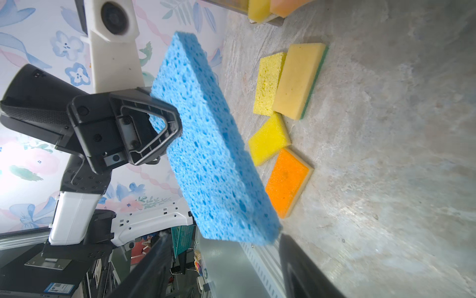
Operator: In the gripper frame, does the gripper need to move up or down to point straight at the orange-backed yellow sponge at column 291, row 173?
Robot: Down
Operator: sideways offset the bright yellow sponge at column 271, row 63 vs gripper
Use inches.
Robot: 4.1 inches to the right
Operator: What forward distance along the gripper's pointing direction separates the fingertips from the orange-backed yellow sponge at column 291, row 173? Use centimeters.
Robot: About 19.1 centimeters
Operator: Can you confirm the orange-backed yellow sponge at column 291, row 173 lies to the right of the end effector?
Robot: Yep
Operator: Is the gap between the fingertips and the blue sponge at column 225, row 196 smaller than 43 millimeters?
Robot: Yep
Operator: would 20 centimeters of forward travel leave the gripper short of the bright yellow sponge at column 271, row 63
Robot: Yep
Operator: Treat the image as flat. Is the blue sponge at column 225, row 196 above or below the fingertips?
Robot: Above
